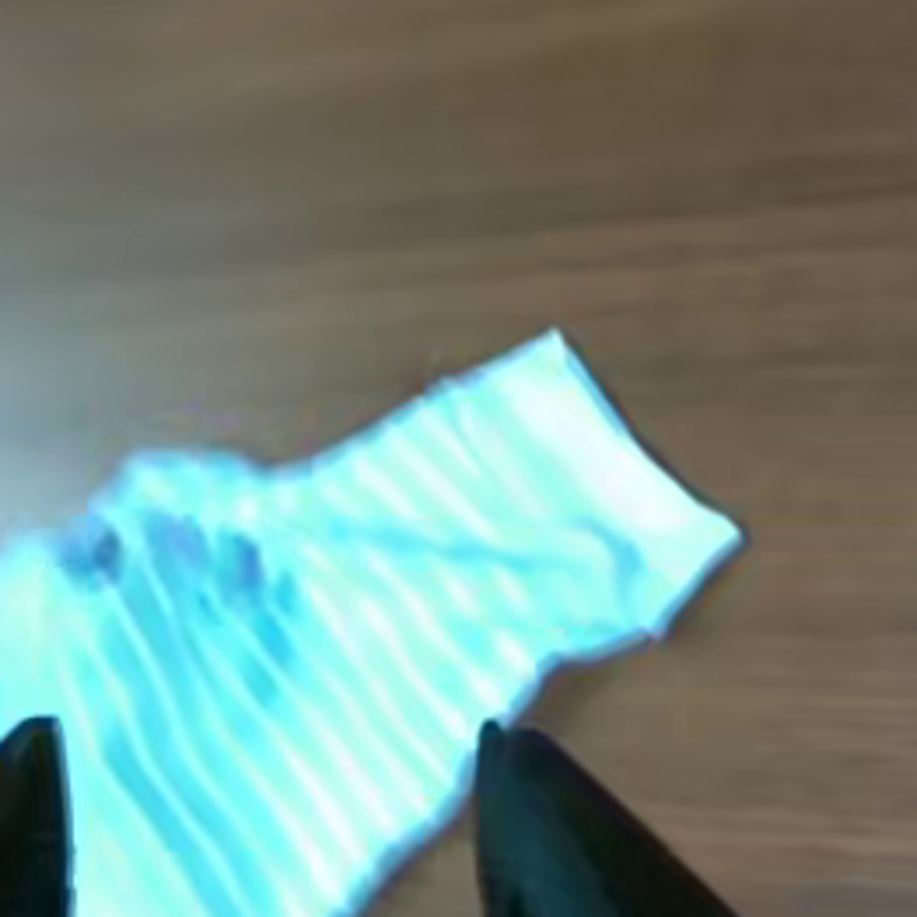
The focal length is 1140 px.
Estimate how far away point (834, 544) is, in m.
0.252
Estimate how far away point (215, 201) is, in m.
0.326
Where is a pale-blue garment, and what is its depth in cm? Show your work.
Pixel: (278, 628)
Edge pixels: (91, 506), (416, 844)
Size in pixels = √((416 − 91)² + (844 − 506)²) = 469 px
Real size ≈ 11.5 cm
Distance from the camera = focal length × real size ÷ size in pixels = 1140 × 11.5 ÷ 469 = 28.0 cm
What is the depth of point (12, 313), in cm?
33.7
